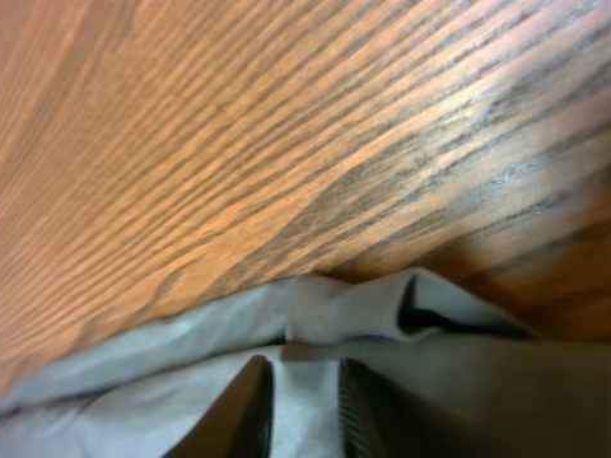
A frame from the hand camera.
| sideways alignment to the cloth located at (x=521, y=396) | 4.7 cm right |
